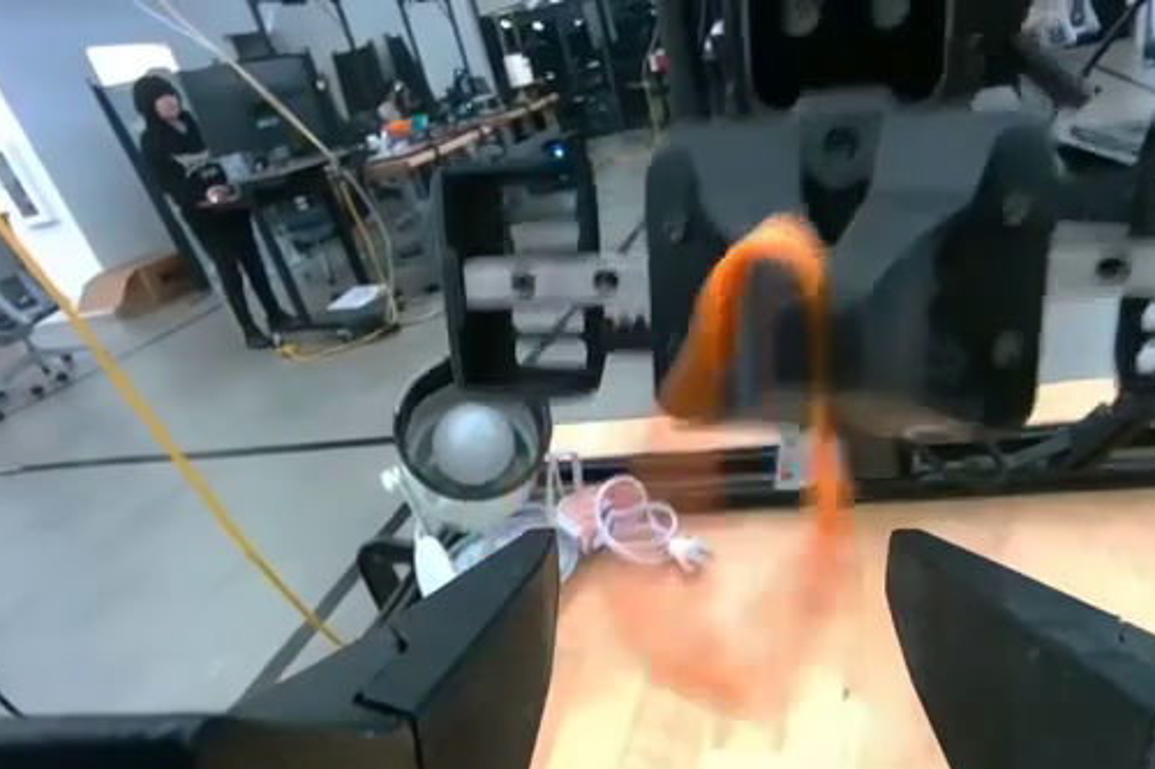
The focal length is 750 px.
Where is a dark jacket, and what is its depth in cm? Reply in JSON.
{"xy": [181, 165], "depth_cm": 400.9}
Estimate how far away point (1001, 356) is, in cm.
13.1
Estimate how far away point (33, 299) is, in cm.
476.3
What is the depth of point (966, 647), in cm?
8.4
